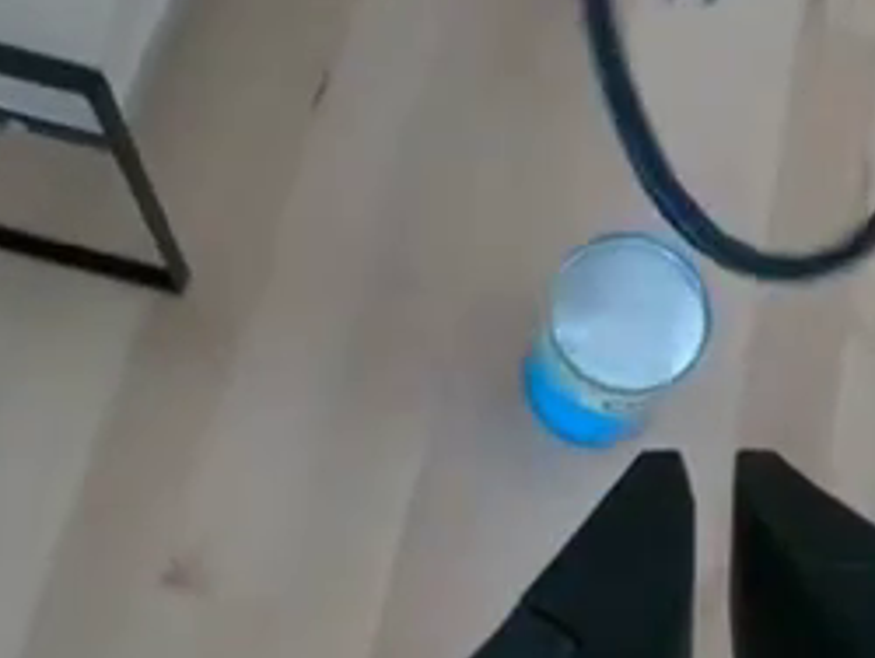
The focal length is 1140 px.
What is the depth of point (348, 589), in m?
0.497
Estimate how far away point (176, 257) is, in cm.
50.6
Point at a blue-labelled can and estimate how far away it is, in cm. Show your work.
Position in the image: (624, 337)
Edge pixels: (552, 310), (680, 374)
Span in pixels = sqrt((680 - 552)^2 + (374 - 310)^2) = 143 px
Physical span ≈ 5.8 cm
Depth = focal length * physical span / span in pixels = 1140 * 5.8 / 143 = 46.2 cm
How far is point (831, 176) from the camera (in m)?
0.610
